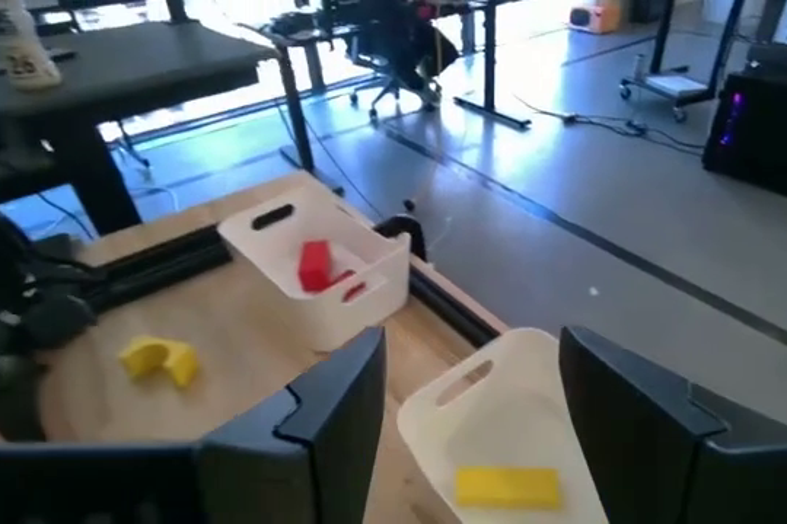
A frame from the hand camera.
| gripper approach distance the yellow block at (516, 488) | 6.5 inches |
| Image vertical correction to aim the gripper at the smooth white plastic bin at (500, 428) | Down |
| end effector to the smooth white plastic bin at (500, 428) axial | 8.9 inches |
| planar fingertip move to the yellow block at (516, 488) | Right 1.9 inches, then down 8.5 inches |
